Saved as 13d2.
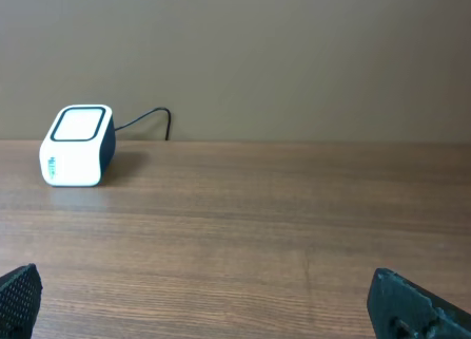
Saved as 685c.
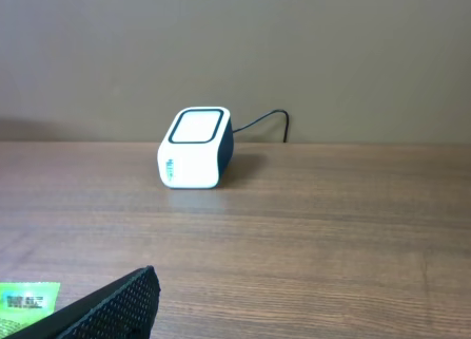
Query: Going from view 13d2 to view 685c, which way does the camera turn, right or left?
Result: left
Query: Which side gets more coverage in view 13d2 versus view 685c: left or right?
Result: right
